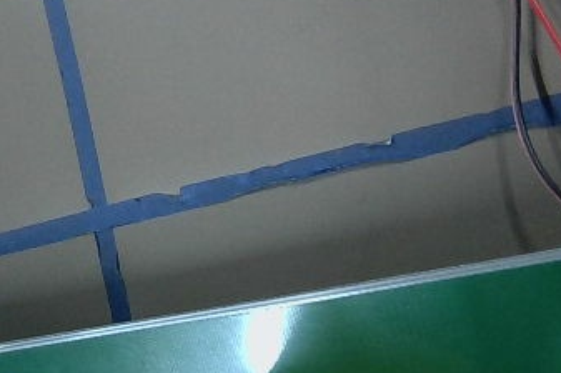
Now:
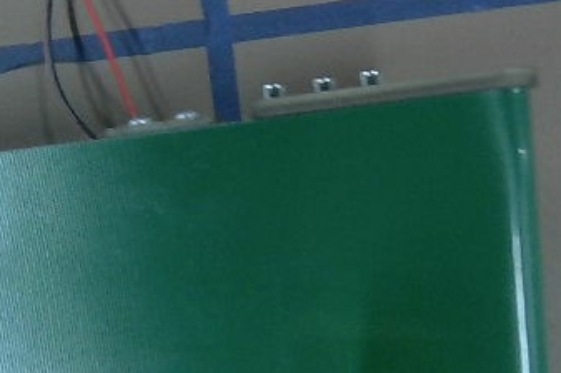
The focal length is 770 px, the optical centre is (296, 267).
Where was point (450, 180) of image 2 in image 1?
out of view
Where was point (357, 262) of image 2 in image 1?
out of view
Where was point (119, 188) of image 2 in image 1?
out of view
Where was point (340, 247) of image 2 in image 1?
out of view
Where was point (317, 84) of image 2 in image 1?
out of view
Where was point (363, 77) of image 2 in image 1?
out of view
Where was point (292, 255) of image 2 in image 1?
out of view
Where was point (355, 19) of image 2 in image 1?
out of view
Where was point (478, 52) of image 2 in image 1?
out of view
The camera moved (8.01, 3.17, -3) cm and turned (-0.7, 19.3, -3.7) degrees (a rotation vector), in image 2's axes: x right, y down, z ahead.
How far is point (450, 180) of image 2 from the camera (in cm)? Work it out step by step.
Same point in image 1: out of view, so can't triangulate
Estimated depth ≈ 21.6 cm
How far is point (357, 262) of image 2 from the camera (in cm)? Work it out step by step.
Same point in image 1: out of view, so can't triangulate
Estimated depth ≈ 22.2 cm
